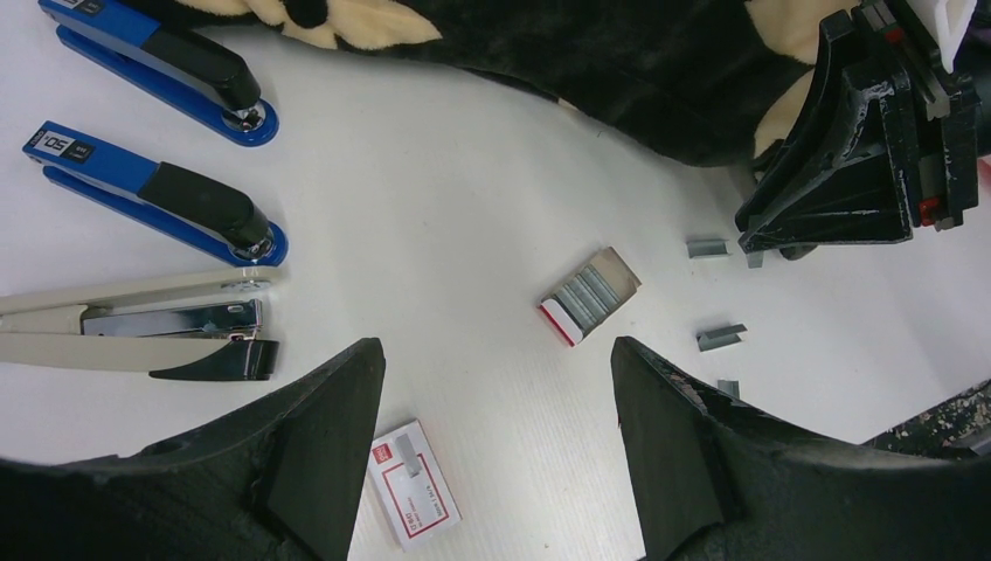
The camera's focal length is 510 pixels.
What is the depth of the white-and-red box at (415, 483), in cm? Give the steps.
True size ≈ 3.9 cm
Edges: (381, 498), (441, 472)
Size in the image = sqrt((441 - 381)^2 + (498 - 472)^2) = 65 px
Depth = focal length * true size / size in the image = 510 * 3.9 / 65 = 30.6 cm
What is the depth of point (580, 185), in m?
0.403
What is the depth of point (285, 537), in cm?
8.0
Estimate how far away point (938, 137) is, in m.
0.206
